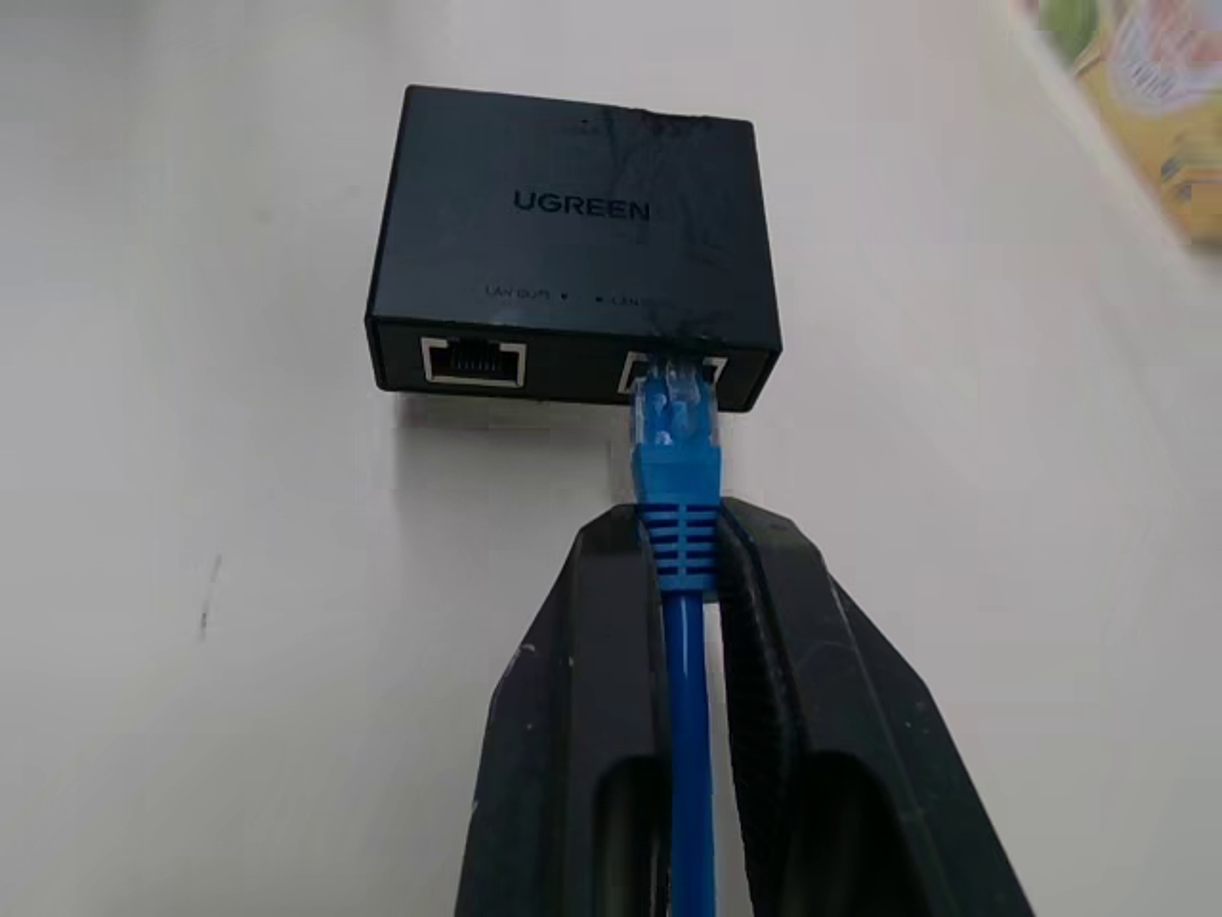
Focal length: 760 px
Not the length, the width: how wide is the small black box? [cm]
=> About 5.4 centimeters.
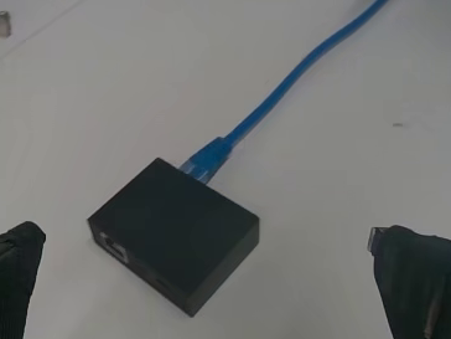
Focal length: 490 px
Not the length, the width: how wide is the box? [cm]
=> About 5.7 centimeters.
